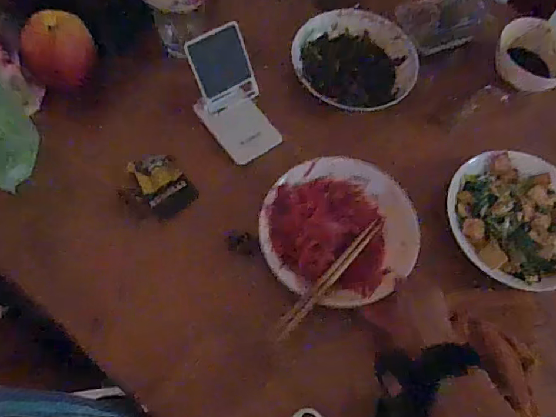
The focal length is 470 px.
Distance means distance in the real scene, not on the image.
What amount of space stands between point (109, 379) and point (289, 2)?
0.714m

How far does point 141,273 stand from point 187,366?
12.9cm

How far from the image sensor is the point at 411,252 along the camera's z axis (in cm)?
59.5

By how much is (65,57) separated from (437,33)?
1.883 ft

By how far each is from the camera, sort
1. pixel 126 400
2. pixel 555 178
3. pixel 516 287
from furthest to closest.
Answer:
pixel 555 178 > pixel 516 287 > pixel 126 400

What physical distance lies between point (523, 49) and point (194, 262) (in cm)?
60.6

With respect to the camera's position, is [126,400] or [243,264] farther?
[243,264]

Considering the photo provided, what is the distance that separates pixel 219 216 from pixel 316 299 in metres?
0.174

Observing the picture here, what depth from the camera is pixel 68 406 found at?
471 millimetres

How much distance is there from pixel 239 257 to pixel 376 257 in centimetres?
17.7

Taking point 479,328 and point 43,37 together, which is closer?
point 479,328

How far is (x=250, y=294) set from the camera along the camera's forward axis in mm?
592

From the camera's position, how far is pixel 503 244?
24.36 inches

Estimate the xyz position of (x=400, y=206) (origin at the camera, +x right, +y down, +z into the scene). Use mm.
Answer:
(167, -2, 629)

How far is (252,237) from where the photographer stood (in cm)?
61.3

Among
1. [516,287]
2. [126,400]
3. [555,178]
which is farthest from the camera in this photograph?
[555,178]

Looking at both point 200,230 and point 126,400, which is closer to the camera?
point 126,400

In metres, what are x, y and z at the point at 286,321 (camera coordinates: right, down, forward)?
(0.011, 0.140, 0.574)

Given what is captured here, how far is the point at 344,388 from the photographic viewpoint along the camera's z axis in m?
0.536

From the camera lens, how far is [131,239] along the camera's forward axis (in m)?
0.607

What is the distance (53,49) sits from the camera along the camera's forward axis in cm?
65.6

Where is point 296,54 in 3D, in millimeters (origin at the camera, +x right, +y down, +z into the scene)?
(28, -236, 716)

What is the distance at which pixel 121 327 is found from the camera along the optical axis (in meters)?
0.567
